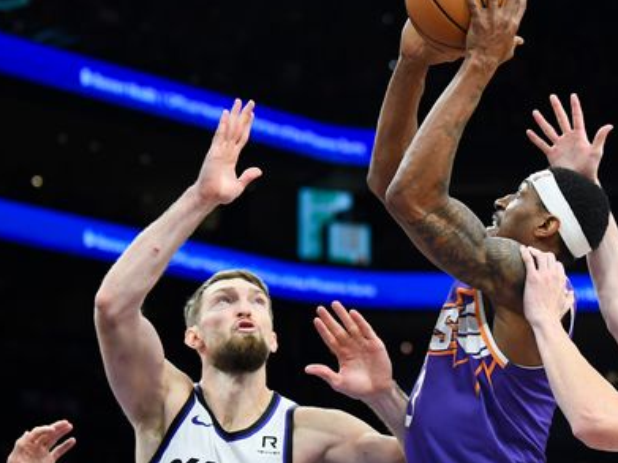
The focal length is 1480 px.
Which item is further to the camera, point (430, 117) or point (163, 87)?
point (163, 87)

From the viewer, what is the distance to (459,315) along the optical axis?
186 inches

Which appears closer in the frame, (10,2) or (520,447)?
(520,447)

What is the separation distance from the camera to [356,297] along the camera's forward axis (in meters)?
22.8

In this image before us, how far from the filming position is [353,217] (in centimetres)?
2399

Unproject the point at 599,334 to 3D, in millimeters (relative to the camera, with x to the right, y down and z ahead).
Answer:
(4624, 1629, 23262)

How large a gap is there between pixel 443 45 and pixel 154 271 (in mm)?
1190

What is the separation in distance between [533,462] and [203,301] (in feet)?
4.46

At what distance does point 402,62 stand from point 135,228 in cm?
1700

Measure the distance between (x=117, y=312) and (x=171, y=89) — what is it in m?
17.1

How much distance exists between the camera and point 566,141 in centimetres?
530

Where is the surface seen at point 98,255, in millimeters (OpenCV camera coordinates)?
(-2907, 334, 20702)

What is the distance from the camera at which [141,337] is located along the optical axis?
16.2 feet

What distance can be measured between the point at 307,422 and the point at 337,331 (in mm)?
346

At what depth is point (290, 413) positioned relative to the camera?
515 centimetres

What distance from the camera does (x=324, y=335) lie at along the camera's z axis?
5.05m

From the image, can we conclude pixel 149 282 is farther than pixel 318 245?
No

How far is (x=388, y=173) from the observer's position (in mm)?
4946

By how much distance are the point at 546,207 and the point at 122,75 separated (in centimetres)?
1718

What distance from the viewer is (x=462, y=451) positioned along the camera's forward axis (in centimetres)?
454

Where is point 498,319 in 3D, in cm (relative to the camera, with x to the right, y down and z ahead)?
(60, 28, 464)
